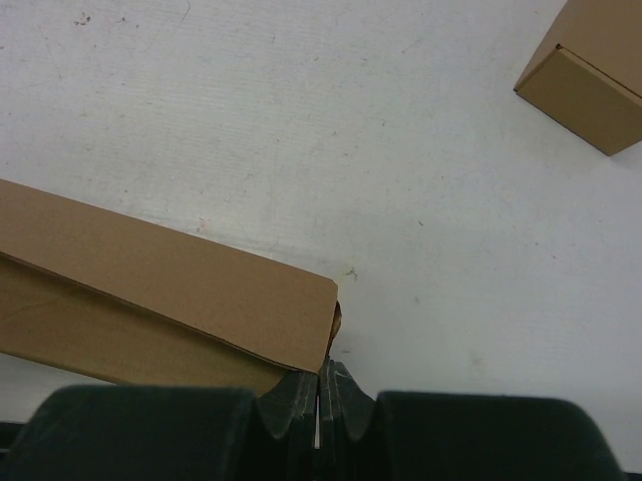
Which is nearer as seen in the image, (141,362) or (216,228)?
(141,362)

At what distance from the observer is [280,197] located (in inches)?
10.19

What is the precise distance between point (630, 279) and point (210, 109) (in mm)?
319

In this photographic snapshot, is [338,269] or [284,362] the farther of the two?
[338,269]

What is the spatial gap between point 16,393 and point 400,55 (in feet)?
1.080

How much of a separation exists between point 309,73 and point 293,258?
134 mm

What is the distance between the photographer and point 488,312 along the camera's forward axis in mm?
261

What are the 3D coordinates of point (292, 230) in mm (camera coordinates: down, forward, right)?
(-5, 255, -17)

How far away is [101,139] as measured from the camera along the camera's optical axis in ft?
0.826

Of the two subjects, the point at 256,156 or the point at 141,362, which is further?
the point at 256,156

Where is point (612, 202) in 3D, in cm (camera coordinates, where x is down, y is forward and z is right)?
(-2.7, 29.1, 21.9)

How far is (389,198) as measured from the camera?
268mm

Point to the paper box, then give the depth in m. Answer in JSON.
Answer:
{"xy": [150, 291], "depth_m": 0.153}

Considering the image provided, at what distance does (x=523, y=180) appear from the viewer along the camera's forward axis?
28.5 cm

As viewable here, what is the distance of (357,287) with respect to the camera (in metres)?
0.253

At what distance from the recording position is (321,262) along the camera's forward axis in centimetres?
25.3

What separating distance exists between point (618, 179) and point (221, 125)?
296mm

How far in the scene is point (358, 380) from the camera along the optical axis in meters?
0.240
